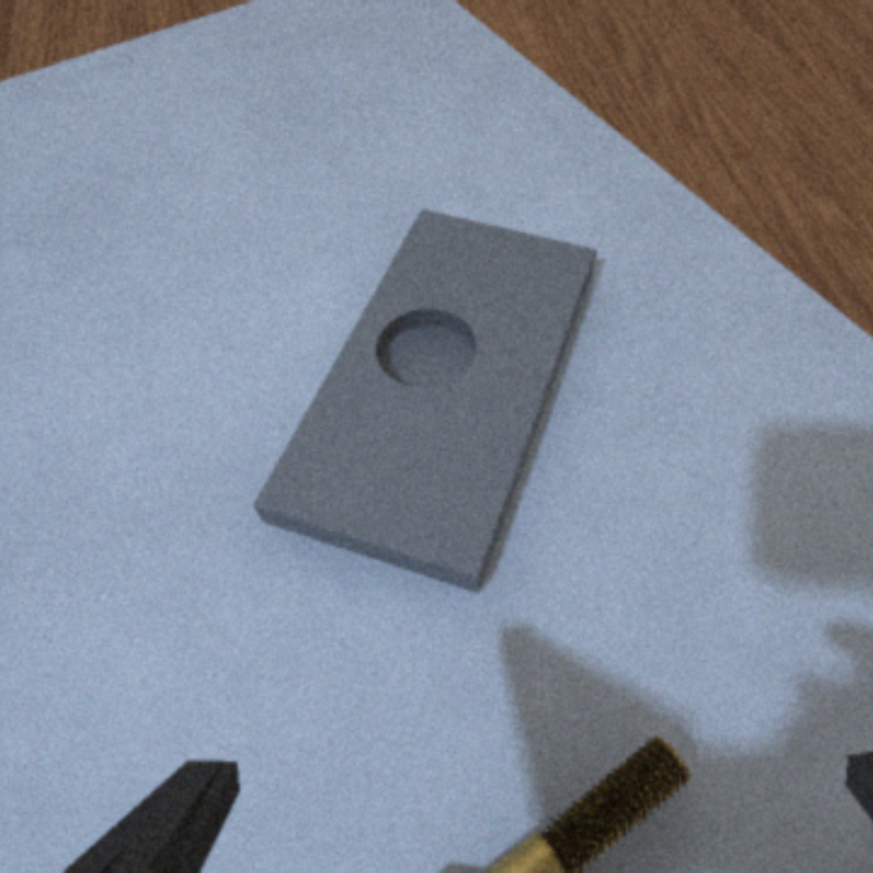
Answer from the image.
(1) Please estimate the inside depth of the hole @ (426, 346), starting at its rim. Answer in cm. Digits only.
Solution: 0.8
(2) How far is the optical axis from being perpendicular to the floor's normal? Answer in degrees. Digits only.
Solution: 58
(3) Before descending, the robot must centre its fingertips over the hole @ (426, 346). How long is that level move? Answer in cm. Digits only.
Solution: 13.0
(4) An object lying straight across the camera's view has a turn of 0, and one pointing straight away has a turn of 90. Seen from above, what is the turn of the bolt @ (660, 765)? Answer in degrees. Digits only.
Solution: 33
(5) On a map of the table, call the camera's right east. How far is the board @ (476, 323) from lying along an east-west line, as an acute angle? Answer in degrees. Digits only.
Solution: 69
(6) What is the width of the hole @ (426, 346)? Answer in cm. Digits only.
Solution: 3.1
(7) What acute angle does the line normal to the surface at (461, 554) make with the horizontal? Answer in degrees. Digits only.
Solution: 90
